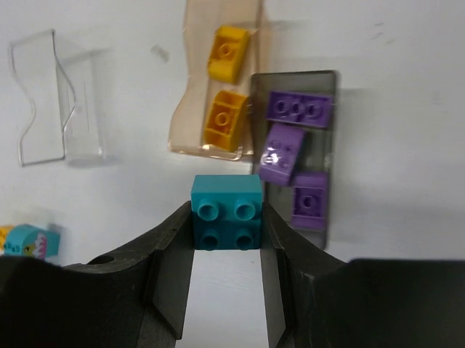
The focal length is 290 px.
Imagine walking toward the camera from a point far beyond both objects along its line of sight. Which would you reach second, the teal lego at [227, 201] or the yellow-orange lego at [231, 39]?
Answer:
The teal lego
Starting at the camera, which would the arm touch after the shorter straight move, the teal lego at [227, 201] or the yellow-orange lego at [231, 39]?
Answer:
The teal lego
